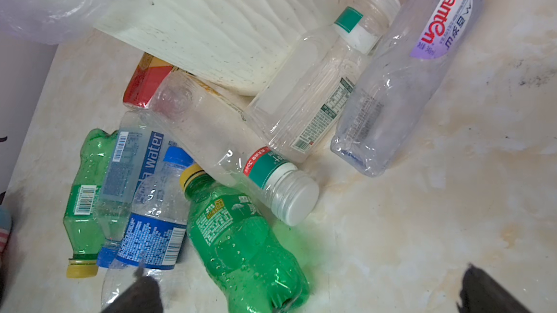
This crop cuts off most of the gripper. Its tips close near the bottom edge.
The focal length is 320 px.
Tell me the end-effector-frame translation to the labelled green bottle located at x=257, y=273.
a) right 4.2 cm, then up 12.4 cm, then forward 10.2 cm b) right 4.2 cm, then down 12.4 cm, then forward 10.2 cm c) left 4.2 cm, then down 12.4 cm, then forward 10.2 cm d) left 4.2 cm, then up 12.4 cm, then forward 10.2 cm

c)

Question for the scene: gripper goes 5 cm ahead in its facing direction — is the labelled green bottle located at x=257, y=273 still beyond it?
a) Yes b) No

a)

